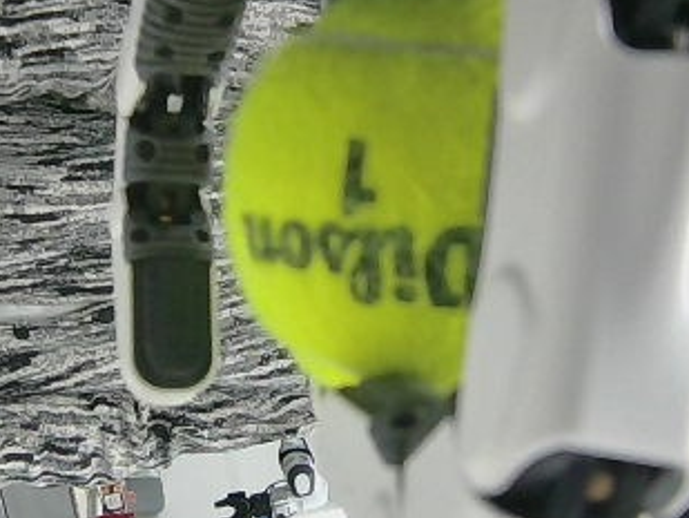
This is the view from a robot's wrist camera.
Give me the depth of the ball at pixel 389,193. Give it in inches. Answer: 4.1 in
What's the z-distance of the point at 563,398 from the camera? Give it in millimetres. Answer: 74 mm
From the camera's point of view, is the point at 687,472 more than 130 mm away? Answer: no
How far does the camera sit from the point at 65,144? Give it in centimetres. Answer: 86.5 cm
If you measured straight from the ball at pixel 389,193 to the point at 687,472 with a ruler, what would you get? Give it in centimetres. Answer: 4.0 cm
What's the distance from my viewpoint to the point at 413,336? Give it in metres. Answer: 0.106 m
